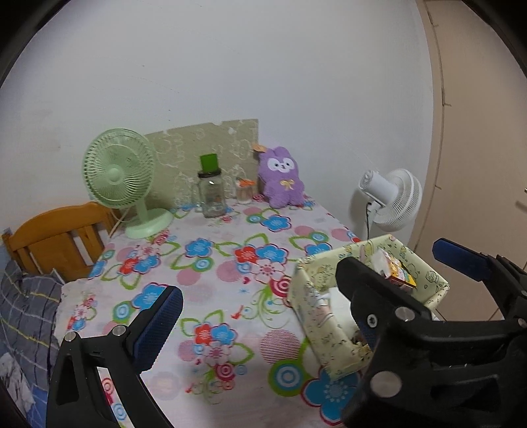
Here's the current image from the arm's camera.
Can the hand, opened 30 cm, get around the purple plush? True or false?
True
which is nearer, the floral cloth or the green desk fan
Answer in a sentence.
When the floral cloth and the green desk fan are compared by distance to the camera, the closer is the floral cloth.
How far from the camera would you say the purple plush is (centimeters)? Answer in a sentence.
The depth of the purple plush is 62.8 cm.
